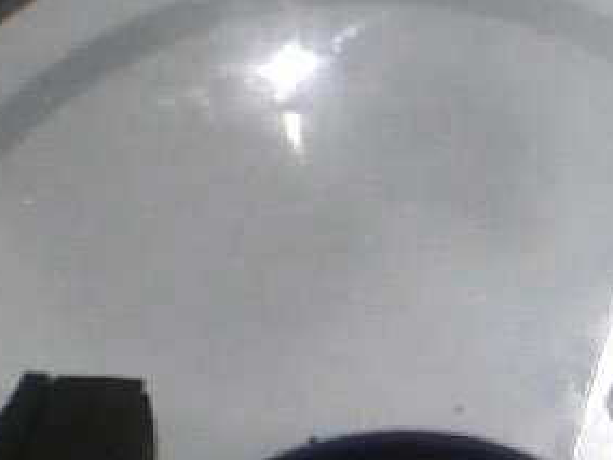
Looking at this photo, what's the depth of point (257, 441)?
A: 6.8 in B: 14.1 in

A

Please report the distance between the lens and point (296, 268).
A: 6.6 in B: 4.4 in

A

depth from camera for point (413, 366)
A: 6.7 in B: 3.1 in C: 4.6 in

A

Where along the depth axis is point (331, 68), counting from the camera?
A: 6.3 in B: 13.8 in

A

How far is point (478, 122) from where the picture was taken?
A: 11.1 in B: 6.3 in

B

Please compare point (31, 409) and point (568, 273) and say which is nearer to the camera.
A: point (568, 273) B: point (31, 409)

B

